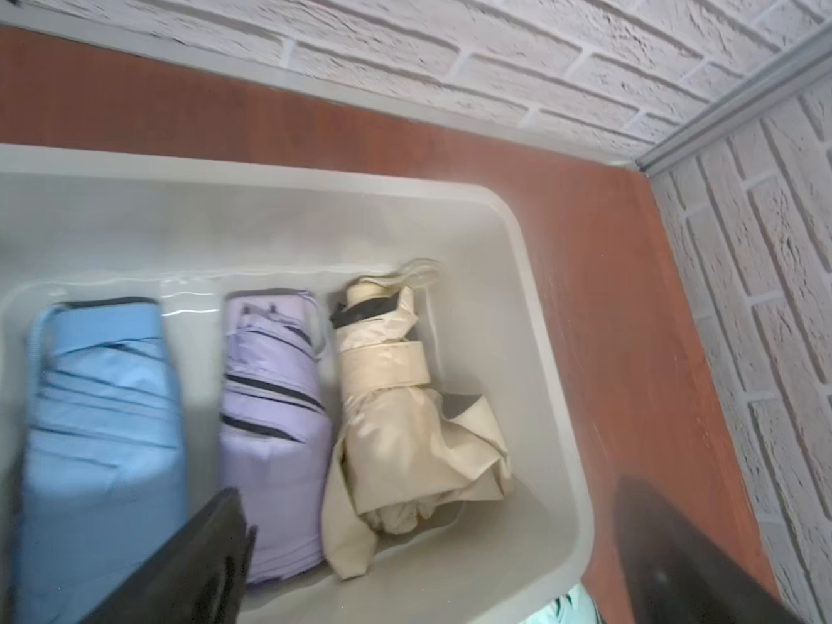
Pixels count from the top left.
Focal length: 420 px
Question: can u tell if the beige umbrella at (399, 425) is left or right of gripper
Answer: left

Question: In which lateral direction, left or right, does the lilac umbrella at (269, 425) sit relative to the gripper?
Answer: left

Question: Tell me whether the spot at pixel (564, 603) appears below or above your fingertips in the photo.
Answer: Below.

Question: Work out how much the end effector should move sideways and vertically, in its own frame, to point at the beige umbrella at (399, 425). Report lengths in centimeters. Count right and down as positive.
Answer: -2.5, 12.6

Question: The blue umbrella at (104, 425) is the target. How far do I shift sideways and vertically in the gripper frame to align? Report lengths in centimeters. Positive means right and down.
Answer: -18.0, 8.9

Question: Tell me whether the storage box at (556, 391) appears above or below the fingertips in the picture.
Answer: Above.

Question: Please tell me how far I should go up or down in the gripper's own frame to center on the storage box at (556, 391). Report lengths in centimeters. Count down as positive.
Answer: 8.7

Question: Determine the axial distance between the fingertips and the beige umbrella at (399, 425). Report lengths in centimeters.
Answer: 13.7

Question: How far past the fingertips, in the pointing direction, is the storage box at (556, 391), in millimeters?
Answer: 124

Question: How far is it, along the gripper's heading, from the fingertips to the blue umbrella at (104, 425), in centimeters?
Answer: 10.3

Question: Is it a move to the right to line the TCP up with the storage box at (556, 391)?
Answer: Yes.

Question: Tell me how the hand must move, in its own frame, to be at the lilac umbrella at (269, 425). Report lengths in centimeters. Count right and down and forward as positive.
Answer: -10.4, 11.5, 12.7

